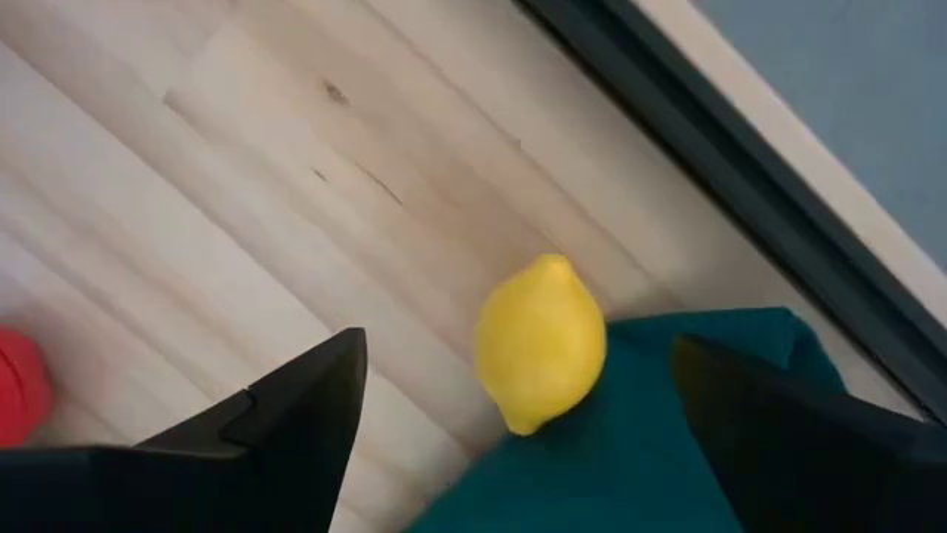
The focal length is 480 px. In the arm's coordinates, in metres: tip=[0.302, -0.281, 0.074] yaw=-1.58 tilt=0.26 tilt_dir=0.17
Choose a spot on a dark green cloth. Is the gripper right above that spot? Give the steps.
Dark green cloth: at (610, 473)
Going straight down, the gripper lands at: (510, 311)
Offset right in the picture ≈ 0.032 m
Offset up in the picture ≈ -0.050 m
Picture right, in the arm's axes = (cos(yaw), sin(yaw)) = (cos(-1.58), sin(-1.58)) = (-0.009, -1.000)
Picture up, in the arm's axes = (-sin(yaw), cos(yaw)) = (1.000, -0.009)
Move = offset right * picture right + offset up * picture up = 0.032 * (-0.009, -1.000) + (-0.050) * (1.000, -0.009) = (-0.050, -0.032) m
Target = tip + move = (0.302, -0.281) + (-0.050, -0.032) = (0.252, -0.313) m
Length of the move = sqrt((-0.050)^2 + (-0.032)^2) = 0.059 m
Lined up (within 0.02 m)? 0.059 >= 0.02, so no
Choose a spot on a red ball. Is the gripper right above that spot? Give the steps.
Red ball: at (24, 382)
Going straight down, the gripper lands at: (510, 311)
Offset right in the picture ≈ -0.170 m
Offset up in the picture ≈ -0.028 m
Picture right, in the arm's axes = (cos(yaw), sin(yaw)) = (cos(-1.58), sin(-1.58)) = (-0.009, -1.000)
Picture up, in the arm's axes = (-sin(yaw), cos(yaw)) = (1.000, -0.009)
Move = offset right * picture right + offset up * picture up = -0.170 * (-0.009, -1.000) + (-0.028) * (1.000, -0.009) = (-0.026, 0.170) m
Target = tip + move = (0.302, -0.281) + (-0.026, 0.170) = (0.276, -0.111) m
Length of the move = sqrt((-0.026)^2 + 0.170^2) = 0.172 m
Lined up (within 0.02 m)? 0.172 >= 0.02, so no
